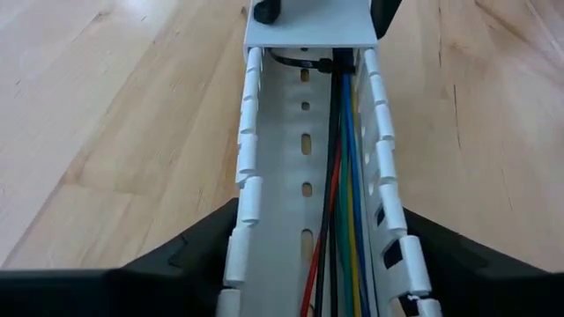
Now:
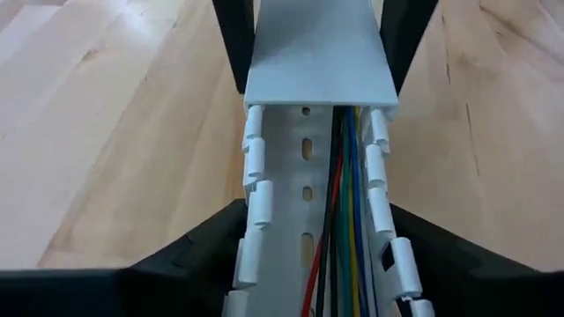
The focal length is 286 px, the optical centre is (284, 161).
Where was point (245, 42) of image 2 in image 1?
moved
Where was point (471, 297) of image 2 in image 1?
on the gripper
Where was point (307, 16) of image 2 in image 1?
out of view
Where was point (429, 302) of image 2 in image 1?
on the gripper
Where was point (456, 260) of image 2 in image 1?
on the gripper
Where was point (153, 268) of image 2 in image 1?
on the gripper
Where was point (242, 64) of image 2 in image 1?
moved
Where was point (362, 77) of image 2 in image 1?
out of view
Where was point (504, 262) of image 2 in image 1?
on the gripper
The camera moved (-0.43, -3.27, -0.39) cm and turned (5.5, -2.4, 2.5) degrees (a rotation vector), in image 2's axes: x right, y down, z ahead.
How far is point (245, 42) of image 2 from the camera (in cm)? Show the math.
In image 1: it moved, so can't triangulate
Depth by eye ≈ 11.4 cm
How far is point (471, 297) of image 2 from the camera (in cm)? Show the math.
In image 1: it moves with the camera, so can't triangulate
Depth by eye ≈ 5.6 cm
